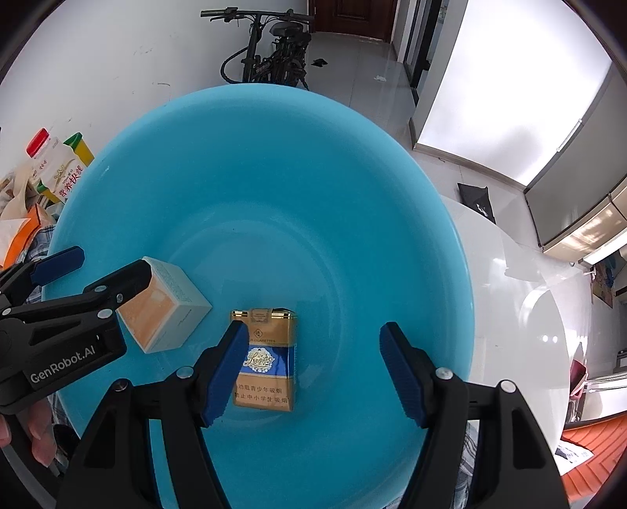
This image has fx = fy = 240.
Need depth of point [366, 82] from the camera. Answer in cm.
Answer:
Somewhere near 169.2 centimeters.
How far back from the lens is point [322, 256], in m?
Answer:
Roughly 0.201 meters from the viewpoint.
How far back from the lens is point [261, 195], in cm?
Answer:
Roughly 19.7 centimeters from the viewpoint.
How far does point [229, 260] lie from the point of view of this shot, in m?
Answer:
Somewhere near 0.215 meters.
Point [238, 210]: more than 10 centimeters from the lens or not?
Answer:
yes
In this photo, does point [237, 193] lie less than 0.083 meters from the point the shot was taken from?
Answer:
no
